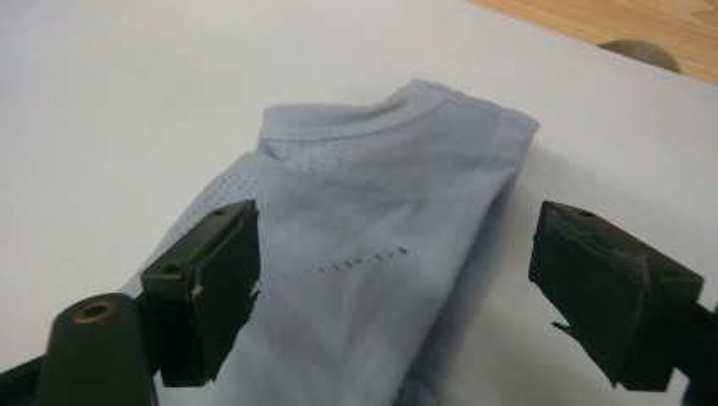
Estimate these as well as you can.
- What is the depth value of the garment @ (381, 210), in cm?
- 16.2 centimetres
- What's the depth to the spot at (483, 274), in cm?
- 15.8 centimetres
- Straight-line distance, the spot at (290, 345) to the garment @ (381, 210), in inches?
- 2.6 inches
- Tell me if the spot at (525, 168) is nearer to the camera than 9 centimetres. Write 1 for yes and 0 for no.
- 0
